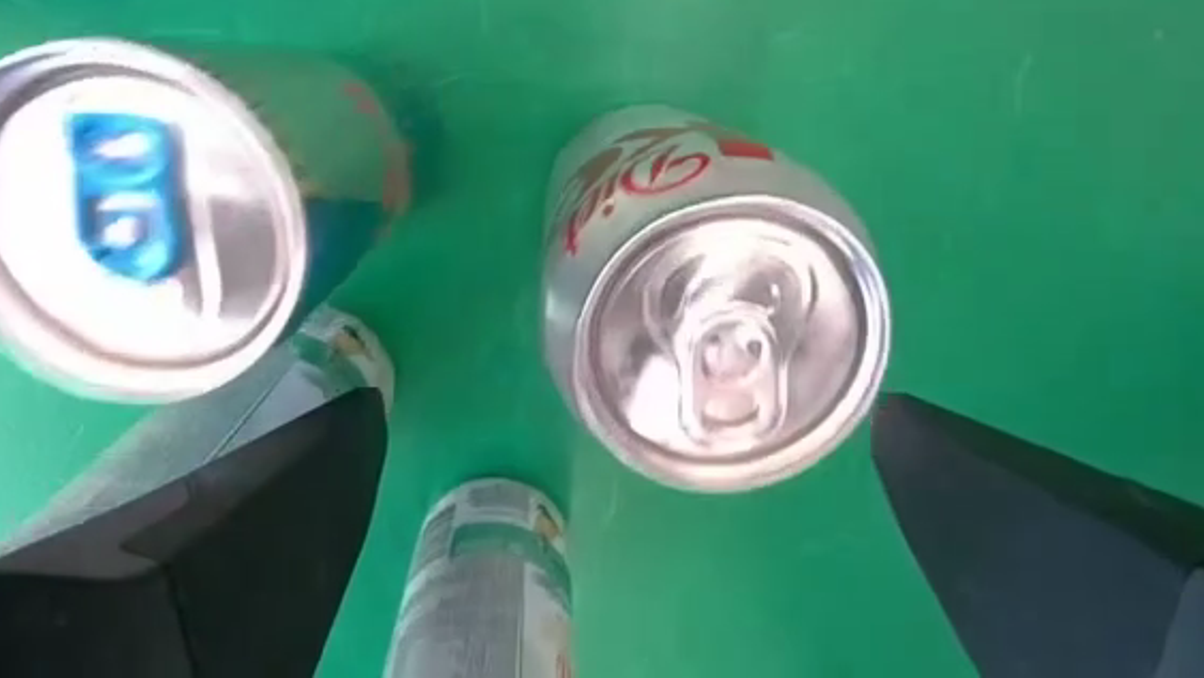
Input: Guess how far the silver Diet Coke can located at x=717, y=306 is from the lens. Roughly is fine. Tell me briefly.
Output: It's roughly 140 millimetres from the lens.
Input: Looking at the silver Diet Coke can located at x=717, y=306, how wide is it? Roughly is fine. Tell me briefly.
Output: Around 69 millimetres across.
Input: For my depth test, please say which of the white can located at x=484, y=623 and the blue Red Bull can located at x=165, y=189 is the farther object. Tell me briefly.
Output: The white can is deeper.
